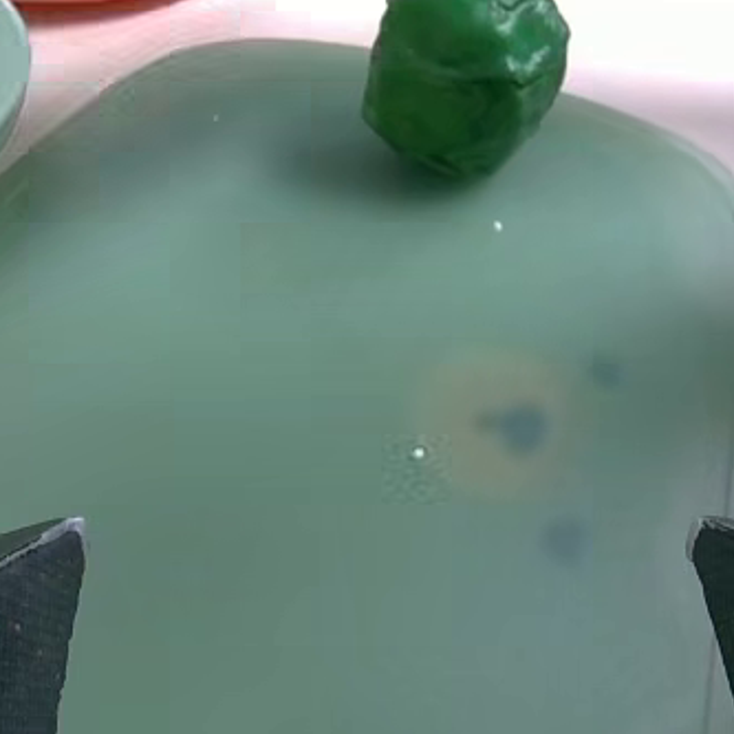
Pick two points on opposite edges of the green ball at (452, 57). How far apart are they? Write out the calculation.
Real span: about 5.1 cm
Opposite edges: (377, 37), (560, 88)
Span in pixels = sqrt((560 - 377)^2 + (88 - 37)^2) = 190 px
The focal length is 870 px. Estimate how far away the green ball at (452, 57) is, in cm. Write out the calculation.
Depth = focal length * real span / span in pixels = 870 * 5.1 / 190 = 23.4 cm
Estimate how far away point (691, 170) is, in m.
0.27
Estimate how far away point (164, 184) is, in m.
0.25
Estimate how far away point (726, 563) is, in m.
0.09
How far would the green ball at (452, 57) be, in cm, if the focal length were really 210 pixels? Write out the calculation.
Depth = focal length * real span / span in pixels = 210 * 5.1 / 190 = 5.6 cm
